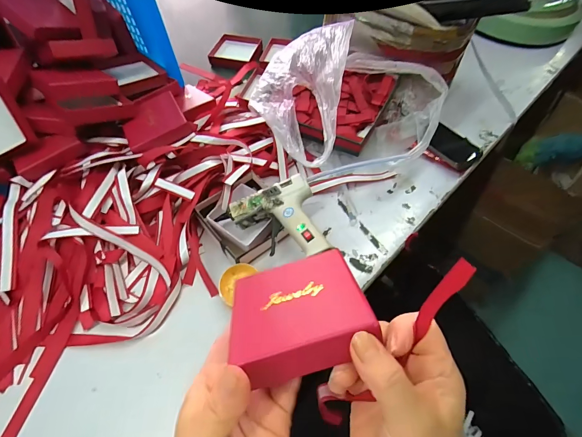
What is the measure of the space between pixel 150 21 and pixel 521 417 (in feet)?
3.18

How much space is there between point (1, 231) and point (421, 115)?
593mm

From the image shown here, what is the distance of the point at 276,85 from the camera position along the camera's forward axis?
1.475 ft

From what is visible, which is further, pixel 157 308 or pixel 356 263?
pixel 356 263

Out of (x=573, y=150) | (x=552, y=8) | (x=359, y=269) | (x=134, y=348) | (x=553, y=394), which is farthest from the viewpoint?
(x=553, y=394)

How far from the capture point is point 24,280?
0.39m

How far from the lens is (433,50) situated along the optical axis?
513mm

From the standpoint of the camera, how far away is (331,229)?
45.7cm

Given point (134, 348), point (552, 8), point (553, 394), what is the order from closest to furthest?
1. point (134, 348)
2. point (552, 8)
3. point (553, 394)

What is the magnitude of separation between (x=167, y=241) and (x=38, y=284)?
0.522ft

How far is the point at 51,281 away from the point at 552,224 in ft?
3.16

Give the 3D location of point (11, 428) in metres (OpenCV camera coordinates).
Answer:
(-0.289, 0.216, 0.328)

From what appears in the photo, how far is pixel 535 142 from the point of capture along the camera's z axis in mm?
858

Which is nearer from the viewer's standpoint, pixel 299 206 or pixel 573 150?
pixel 299 206

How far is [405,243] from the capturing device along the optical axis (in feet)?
1.46

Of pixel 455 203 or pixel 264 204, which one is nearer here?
pixel 264 204

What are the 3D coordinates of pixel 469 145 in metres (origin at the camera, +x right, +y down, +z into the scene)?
(0.313, -0.128, 0.556)

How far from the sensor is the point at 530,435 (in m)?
0.60

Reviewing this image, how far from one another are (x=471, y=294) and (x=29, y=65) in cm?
129.8

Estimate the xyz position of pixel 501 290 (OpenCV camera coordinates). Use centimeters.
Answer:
(80.6, 27.5, 121.5)

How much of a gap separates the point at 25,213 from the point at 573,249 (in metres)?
1.65

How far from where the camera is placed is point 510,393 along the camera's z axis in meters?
0.64

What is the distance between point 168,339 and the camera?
0.38m
